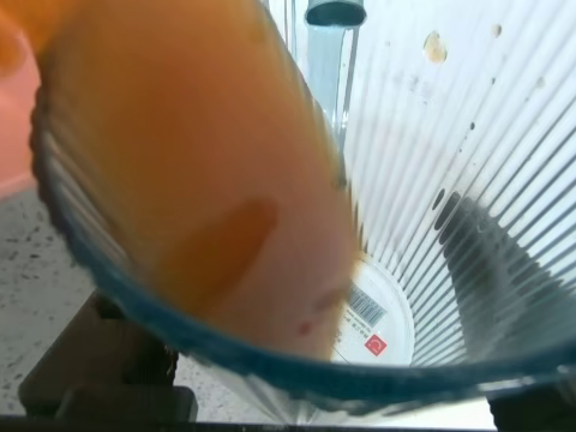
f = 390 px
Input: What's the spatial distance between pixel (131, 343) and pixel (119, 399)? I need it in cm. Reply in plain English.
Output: Pixel (119, 399) lies at a distance from pixel (131, 343) of about 1.2 centimeters.
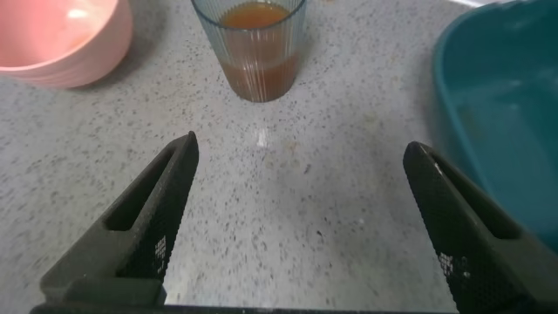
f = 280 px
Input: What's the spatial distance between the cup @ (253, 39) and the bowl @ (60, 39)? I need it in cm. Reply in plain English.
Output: The bowl @ (60, 39) lies at a distance from the cup @ (253, 39) of about 24.6 centimeters.
